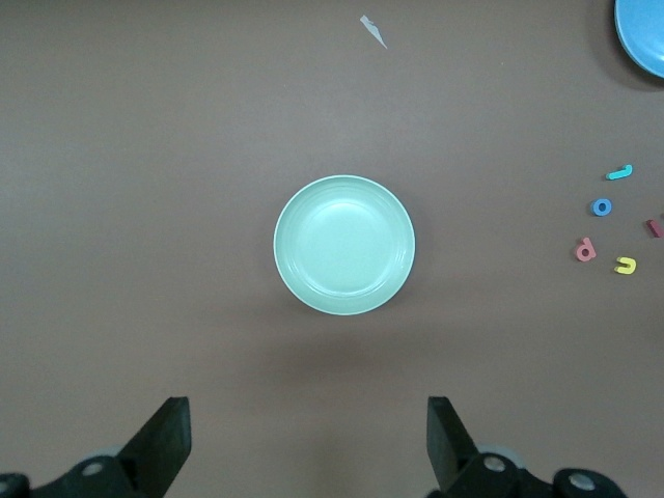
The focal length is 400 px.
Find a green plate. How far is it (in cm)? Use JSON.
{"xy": [344, 236], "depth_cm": 58.2}
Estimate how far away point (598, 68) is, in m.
0.546
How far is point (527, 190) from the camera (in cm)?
57.0
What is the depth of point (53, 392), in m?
0.629
